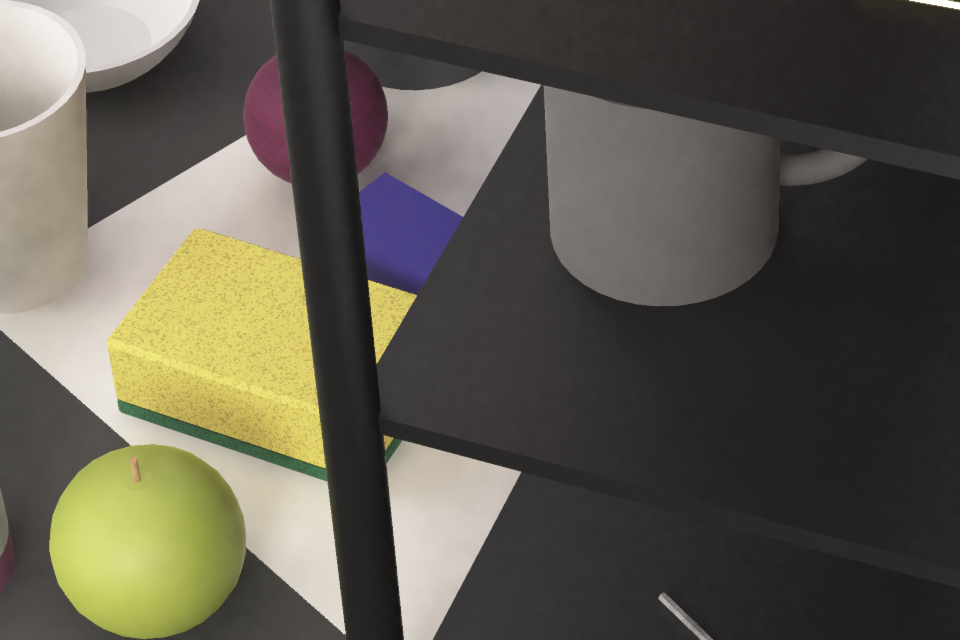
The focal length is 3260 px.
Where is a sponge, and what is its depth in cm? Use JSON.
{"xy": [234, 351], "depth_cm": 117.6}
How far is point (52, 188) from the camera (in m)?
1.209
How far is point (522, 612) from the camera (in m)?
1.122
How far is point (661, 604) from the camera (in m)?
1.122
